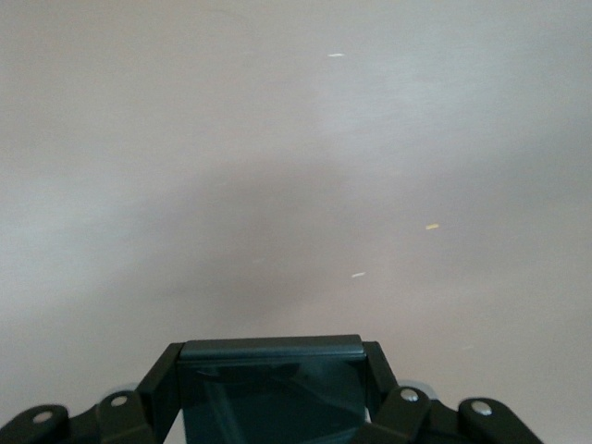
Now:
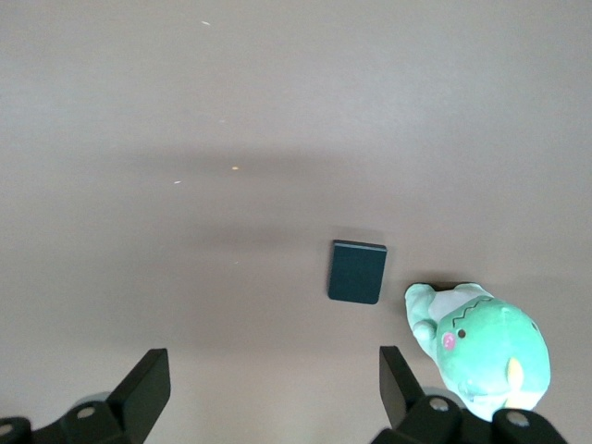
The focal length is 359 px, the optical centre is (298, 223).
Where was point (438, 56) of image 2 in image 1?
out of view
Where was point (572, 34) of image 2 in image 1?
out of view
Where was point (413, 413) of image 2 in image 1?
on the gripper
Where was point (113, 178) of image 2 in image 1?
[269, 302]
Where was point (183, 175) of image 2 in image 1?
[362, 263]
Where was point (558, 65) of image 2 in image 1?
out of view
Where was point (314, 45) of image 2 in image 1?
[490, 27]
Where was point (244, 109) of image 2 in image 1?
[420, 147]
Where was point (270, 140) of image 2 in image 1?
[467, 173]
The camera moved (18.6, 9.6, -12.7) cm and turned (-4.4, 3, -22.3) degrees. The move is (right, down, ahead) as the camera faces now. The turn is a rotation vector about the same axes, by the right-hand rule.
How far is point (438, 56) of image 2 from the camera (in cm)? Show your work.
Same point in image 1: out of view, so can't triangulate
Depth by eye: about 42.1 cm
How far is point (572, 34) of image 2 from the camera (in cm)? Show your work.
Same point in image 1: out of view, so can't triangulate
Depth by eye: about 40.3 cm
